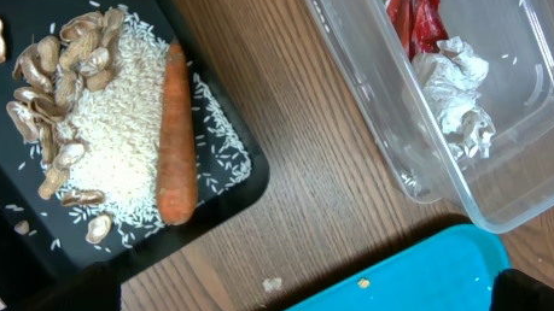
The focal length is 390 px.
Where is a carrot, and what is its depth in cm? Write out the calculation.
Position in the image: (178, 185)
Edges: (176, 42), (176, 223)
Size in pixels = 223 − 42 = 181 px
Physical size ≈ 12.5 cm
Distance from the camera = focal length × physical size ÷ size in pixels = 390 × 12.5 ÷ 181 = 26.9 cm
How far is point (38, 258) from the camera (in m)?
0.275
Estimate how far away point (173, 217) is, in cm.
26.4
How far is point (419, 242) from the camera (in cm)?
34.1
